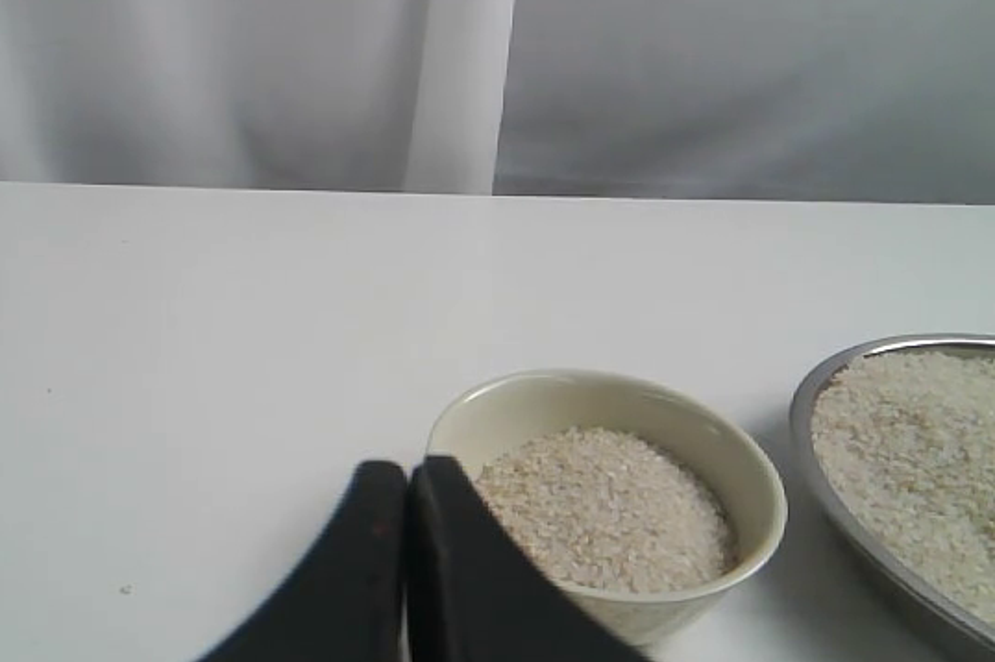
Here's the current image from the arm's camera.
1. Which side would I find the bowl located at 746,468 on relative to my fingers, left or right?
right
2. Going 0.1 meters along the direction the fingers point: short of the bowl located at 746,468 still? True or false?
True.
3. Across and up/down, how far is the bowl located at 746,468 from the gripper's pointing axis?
Right 0.129 meters; down 0.102 meters.
